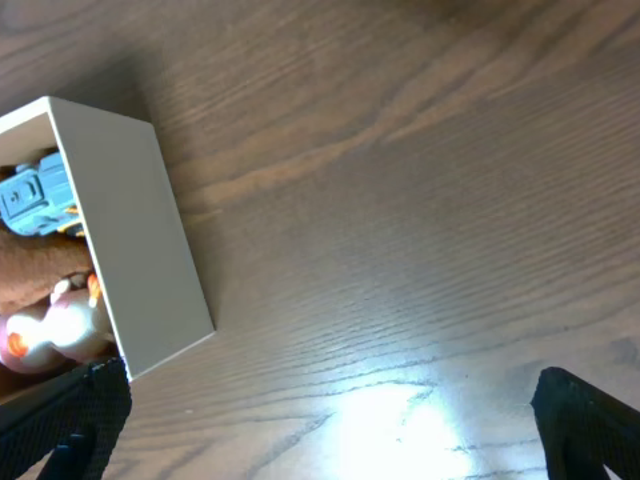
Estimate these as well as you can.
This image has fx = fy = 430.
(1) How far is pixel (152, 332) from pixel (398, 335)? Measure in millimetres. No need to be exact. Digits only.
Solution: 173
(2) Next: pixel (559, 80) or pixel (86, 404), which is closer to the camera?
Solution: pixel (86, 404)
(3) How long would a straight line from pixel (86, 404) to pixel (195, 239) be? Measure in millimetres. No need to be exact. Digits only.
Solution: 287
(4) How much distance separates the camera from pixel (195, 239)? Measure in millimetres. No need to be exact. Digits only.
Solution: 363
